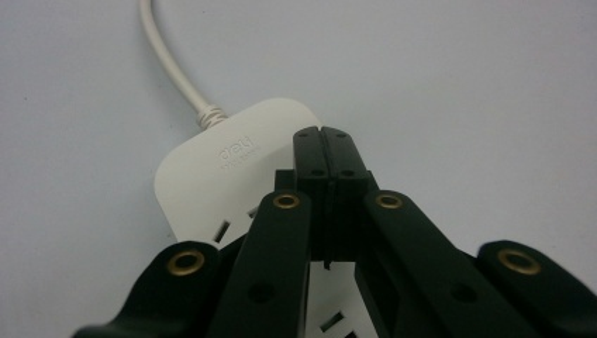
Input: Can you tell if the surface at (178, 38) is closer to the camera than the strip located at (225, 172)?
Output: No
